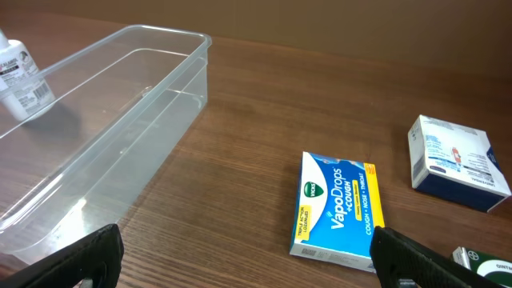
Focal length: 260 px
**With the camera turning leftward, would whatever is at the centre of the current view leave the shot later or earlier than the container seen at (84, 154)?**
Earlier

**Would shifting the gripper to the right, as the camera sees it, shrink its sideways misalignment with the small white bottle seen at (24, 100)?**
No

